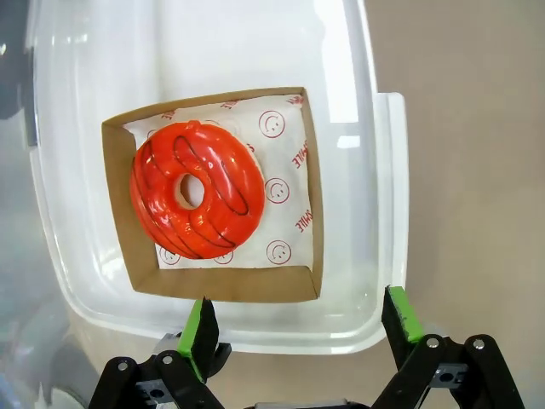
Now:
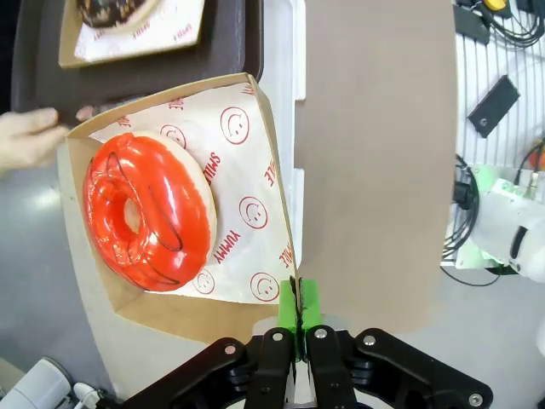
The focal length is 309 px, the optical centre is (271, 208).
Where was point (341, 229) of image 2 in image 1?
[473, 230]
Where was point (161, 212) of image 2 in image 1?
moved
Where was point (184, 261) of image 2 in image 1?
moved
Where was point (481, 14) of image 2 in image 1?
out of view
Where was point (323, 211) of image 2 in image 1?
[440, 195]
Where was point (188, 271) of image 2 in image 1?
moved
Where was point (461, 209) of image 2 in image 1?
out of view
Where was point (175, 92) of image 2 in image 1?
moved
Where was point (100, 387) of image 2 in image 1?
out of view
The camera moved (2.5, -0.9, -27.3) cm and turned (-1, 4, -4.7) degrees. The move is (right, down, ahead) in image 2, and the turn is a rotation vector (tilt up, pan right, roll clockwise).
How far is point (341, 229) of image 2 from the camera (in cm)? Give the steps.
Same point in image 1: (473, 230)
Lens distortion: too large to triangulate
Depth by eye ≈ 48.0 cm
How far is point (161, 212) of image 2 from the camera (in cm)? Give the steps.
Same point in image 1: it moved, so can't triangulate
Depth by eye ≈ 13.2 cm
